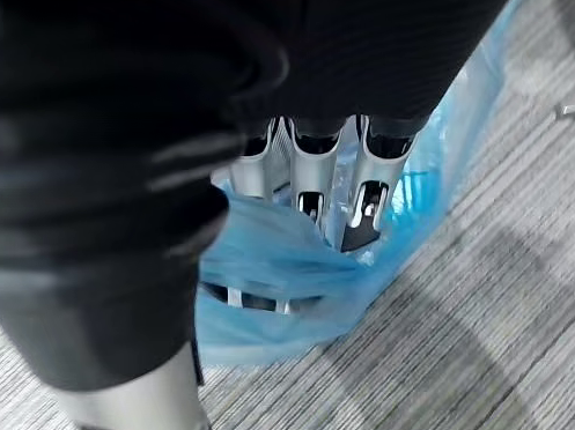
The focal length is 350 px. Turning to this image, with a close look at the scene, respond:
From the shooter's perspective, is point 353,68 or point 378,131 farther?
point 378,131

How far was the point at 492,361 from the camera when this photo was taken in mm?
332

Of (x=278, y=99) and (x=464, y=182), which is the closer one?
(x=278, y=99)

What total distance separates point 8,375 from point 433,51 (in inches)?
23.17

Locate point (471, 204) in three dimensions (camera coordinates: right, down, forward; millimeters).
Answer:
(208, -12, 396)

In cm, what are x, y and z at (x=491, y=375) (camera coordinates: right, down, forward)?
(19.8, 15.6, 32.8)

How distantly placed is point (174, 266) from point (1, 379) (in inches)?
21.82

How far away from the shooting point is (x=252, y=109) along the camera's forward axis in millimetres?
70

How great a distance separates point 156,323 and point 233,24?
50 millimetres

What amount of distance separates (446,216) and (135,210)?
0.397 m

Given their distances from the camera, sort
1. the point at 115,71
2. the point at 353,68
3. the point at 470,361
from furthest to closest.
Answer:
1. the point at 470,361
2. the point at 353,68
3. the point at 115,71

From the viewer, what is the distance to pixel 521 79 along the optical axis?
453 mm

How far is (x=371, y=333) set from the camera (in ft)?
1.191

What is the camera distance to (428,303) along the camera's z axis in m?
0.363

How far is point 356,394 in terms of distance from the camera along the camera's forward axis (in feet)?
1.122

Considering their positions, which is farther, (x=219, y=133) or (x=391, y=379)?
(x=391, y=379)

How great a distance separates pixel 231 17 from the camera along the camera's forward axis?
0.052 metres

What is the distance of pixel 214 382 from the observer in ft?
1.242

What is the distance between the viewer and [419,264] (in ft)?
1.255

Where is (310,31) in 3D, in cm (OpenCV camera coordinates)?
(0.4, -3.0, 6.0)

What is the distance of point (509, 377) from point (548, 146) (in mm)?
264

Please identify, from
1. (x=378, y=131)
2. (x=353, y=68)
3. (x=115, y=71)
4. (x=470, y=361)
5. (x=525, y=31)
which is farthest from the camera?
(x=525, y=31)

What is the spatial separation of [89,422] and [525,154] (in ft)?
1.567
